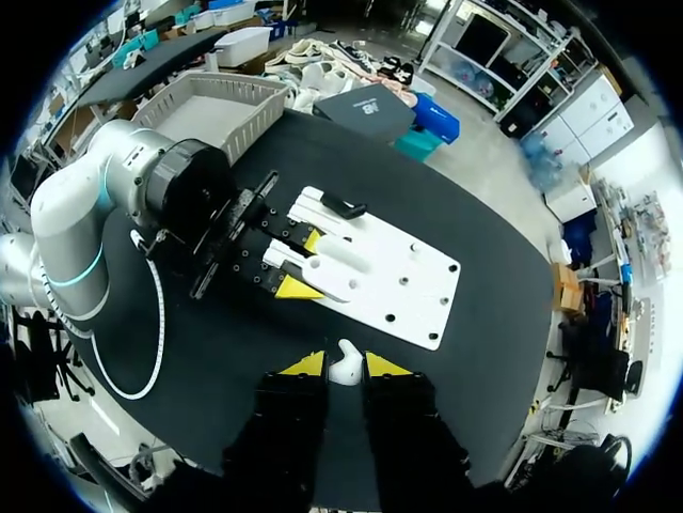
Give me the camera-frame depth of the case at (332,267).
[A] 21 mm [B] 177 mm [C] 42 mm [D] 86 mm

B

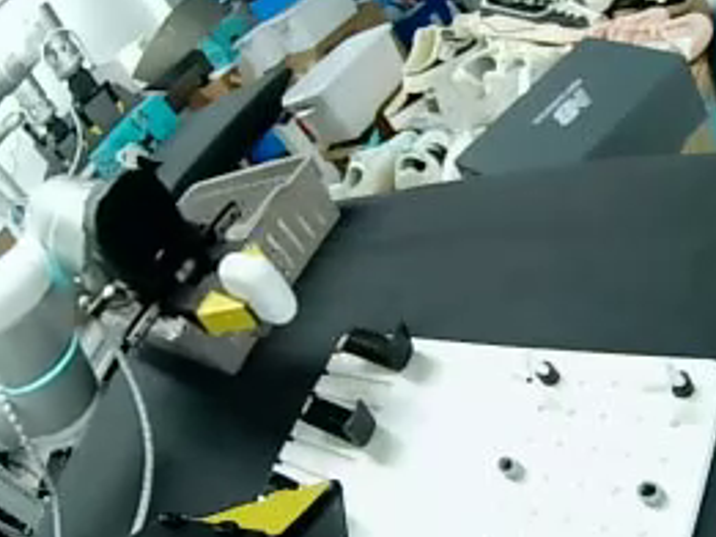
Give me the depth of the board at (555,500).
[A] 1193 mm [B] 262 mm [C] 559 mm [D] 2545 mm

B

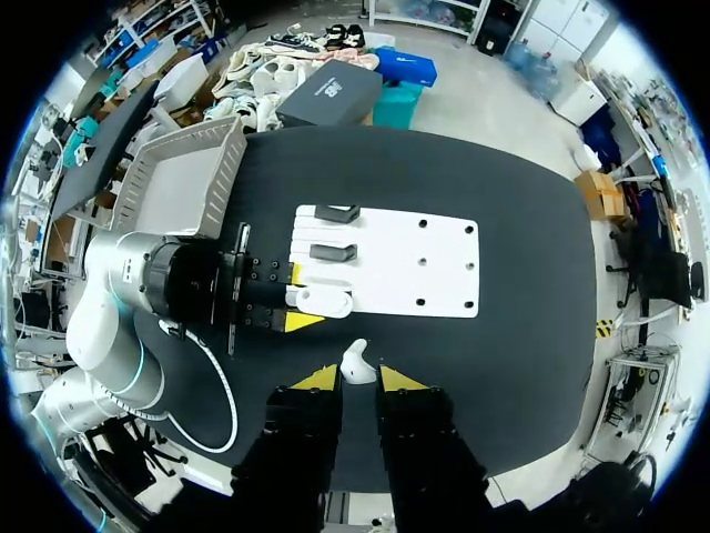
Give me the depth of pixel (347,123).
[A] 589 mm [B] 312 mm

A

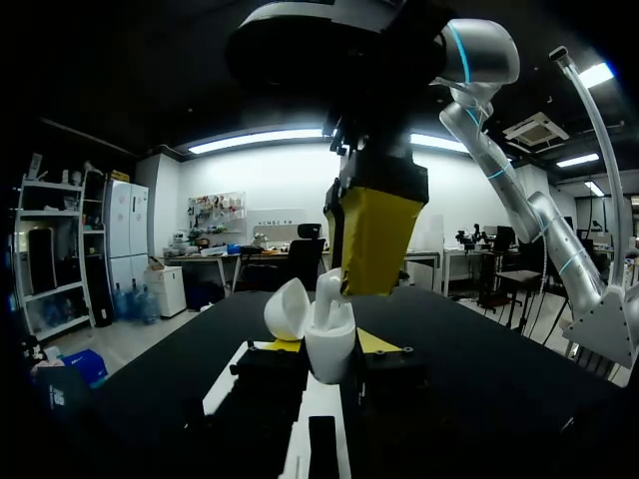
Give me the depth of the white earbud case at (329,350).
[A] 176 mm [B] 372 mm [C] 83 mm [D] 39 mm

C

